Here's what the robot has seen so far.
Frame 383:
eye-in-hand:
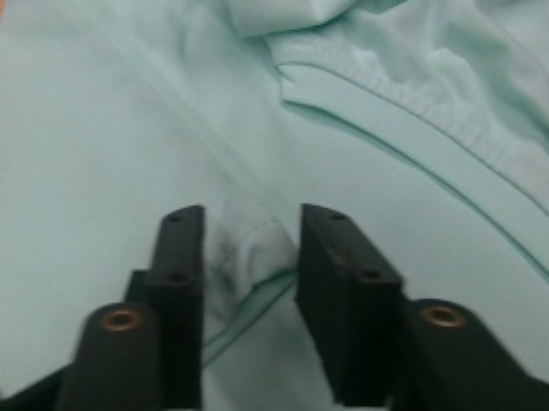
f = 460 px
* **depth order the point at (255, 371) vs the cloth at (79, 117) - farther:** cloth at (79, 117)
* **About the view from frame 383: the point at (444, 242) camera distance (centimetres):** 12.3
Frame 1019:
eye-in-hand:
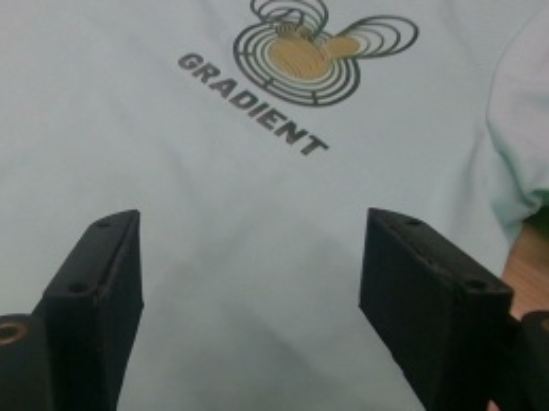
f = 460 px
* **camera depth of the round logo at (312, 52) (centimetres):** 19.4
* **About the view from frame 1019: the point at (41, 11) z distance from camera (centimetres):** 18.5
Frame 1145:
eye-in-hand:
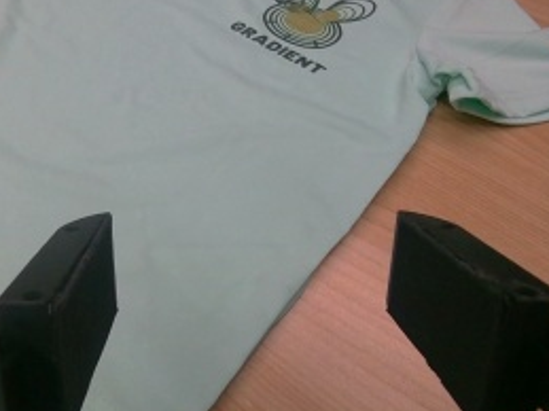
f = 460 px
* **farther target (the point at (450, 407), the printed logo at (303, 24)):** printed logo at (303, 24)
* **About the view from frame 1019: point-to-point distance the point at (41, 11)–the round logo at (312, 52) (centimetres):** 11.6
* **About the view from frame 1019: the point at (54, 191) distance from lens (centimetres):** 14.4
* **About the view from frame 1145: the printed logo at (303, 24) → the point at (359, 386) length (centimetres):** 22.5
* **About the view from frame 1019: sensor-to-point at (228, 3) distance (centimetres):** 20.3
